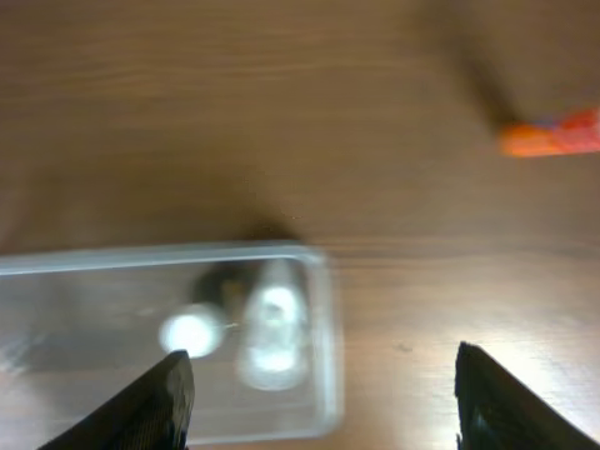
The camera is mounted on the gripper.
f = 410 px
As far as I can tell, the surface at (289, 323) is 26 cm from the camera.
Going straight from the surface at (360, 259) to the surface at (548, 421) covers 30 cm.
From the viewpoint of this photo, the surface at (360, 259) is 36 cm away.
The surface at (548, 421) and the surface at (323, 216) differ in depth, and the closer of them is the surface at (548, 421).
From where the picture was taken, the surface at (520, 294) is about 37 cm away.
The surface at (486, 340) sits 37 cm from the camera.
